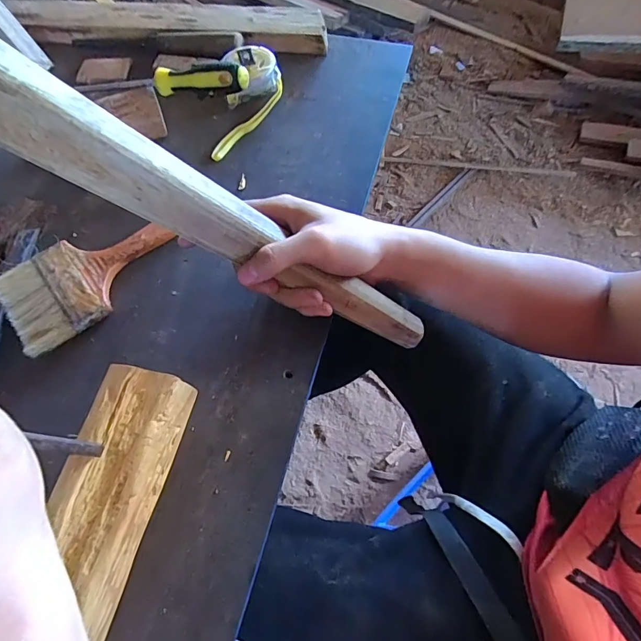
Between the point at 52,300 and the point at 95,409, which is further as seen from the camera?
the point at 52,300

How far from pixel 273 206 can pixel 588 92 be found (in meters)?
1.605

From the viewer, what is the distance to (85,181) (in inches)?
9.92

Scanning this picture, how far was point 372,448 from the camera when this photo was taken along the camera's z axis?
3.336 ft

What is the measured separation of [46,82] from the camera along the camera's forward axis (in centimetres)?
23.2

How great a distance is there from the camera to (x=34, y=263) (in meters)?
0.347

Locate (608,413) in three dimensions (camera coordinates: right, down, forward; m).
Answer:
(0.304, 0.095, 0.454)

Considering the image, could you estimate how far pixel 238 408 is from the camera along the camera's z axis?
0.314 m

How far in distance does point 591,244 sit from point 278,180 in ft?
3.947

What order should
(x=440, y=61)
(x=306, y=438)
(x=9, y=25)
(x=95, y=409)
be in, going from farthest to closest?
(x=440, y=61) > (x=306, y=438) > (x=9, y=25) > (x=95, y=409)

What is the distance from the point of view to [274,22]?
0.476 meters

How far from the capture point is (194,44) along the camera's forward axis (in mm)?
462

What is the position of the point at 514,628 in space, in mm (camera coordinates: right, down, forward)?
(166, 264, 380)

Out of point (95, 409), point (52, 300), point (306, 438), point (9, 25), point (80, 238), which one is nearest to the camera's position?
point (95, 409)

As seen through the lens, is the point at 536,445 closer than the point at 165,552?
No

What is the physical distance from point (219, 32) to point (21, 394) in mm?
453

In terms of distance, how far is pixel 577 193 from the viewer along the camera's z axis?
1.323m

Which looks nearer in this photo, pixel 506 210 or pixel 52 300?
pixel 52 300

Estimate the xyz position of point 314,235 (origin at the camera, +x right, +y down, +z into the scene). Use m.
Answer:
(-0.005, -0.059, 0.276)

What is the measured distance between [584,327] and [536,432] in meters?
0.161

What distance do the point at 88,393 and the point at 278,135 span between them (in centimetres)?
31.4

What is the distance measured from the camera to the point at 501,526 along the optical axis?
0.420 m

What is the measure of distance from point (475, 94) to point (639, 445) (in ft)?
4.988
